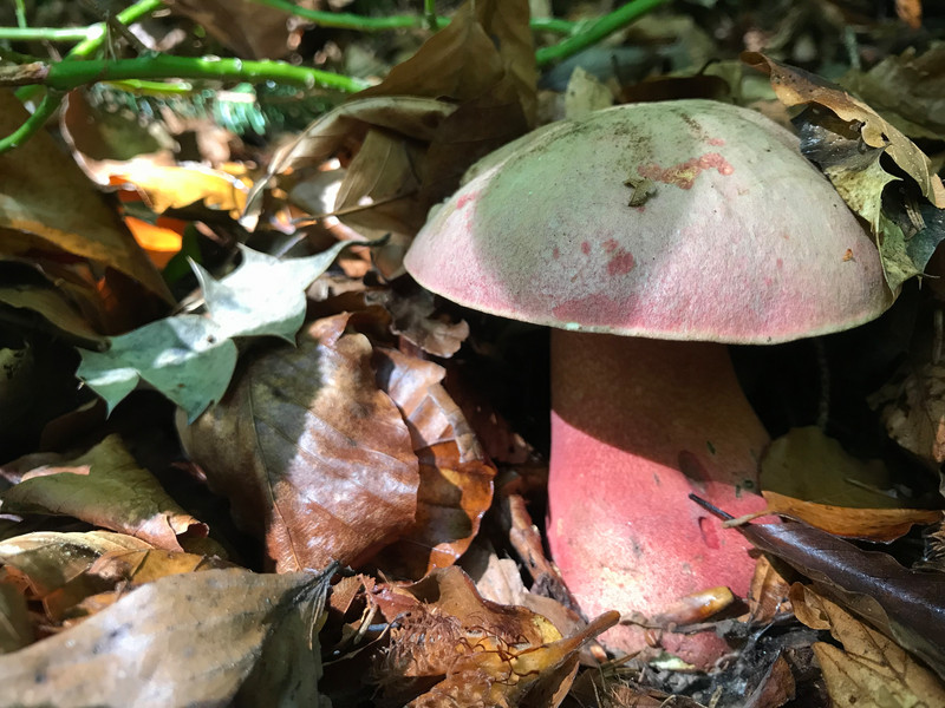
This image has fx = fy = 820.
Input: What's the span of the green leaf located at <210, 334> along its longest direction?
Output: 2.7 inches
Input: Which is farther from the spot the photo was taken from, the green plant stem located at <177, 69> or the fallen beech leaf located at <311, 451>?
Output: the green plant stem
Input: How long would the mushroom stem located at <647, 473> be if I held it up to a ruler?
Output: 2.9 inches
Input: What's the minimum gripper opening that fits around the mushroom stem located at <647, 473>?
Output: 1.9 inches
